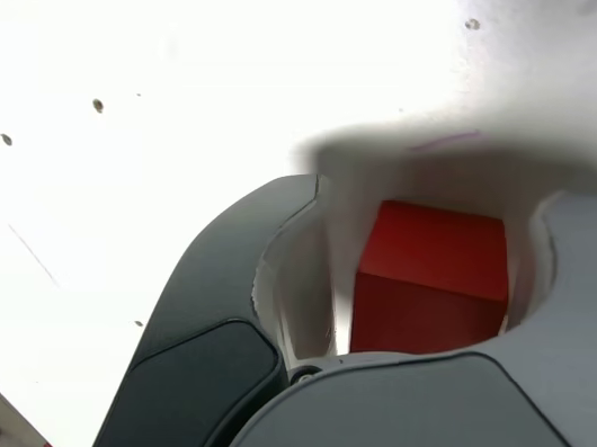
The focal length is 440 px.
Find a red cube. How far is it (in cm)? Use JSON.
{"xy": [433, 284], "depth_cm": 11.3}
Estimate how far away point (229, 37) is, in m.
0.136
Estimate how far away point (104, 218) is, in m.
0.198
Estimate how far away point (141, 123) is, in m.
0.163
